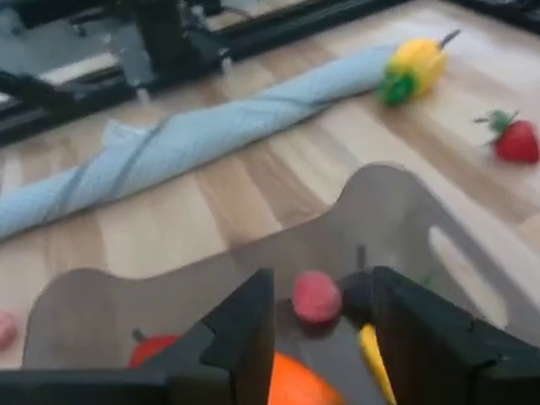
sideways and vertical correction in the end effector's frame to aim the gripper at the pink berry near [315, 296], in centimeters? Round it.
right: 1 cm and down: 7 cm
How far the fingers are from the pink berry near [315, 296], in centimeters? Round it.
13 cm
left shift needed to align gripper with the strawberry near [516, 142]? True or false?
false
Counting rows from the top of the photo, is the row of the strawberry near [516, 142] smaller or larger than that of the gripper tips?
smaller
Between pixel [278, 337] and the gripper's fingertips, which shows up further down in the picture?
pixel [278, 337]
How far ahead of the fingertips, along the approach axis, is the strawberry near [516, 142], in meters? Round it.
0.21 m
